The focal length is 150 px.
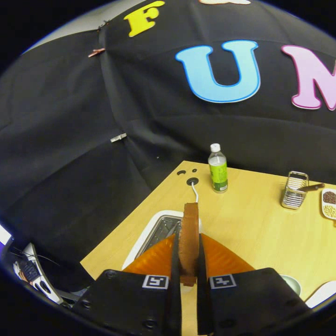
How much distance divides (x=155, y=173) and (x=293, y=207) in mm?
826

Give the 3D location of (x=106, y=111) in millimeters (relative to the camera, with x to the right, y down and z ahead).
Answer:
(-364, -369, 782)

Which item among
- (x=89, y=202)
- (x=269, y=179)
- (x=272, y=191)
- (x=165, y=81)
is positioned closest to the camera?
(x=272, y=191)

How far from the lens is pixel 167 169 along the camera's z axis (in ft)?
3.239

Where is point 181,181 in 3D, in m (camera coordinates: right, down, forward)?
(0.060, 0.070, 0.695)

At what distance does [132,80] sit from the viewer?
2.180ft

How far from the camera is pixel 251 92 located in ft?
1.402

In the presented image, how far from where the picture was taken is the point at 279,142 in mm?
481

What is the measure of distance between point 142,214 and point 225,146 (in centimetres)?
49.2

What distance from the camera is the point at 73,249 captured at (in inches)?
26.31

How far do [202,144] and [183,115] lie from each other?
0.188 metres

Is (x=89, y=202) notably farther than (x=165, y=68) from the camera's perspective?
Yes

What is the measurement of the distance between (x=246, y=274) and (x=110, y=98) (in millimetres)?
964

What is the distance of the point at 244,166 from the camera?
25.96 inches

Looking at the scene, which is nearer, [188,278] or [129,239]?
[188,278]

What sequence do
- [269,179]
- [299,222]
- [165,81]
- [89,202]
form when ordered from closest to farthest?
1. [299,222]
2. [269,179]
3. [165,81]
4. [89,202]

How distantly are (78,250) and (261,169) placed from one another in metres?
1.153

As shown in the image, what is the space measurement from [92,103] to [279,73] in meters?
0.877

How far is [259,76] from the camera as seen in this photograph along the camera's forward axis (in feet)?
1.191

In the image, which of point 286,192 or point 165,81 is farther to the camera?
point 165,81

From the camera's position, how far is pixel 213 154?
479 mm

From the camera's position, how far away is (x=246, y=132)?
54.6 centimetres

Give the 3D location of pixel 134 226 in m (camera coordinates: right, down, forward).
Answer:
(-0.134, 0.252, 0.537)
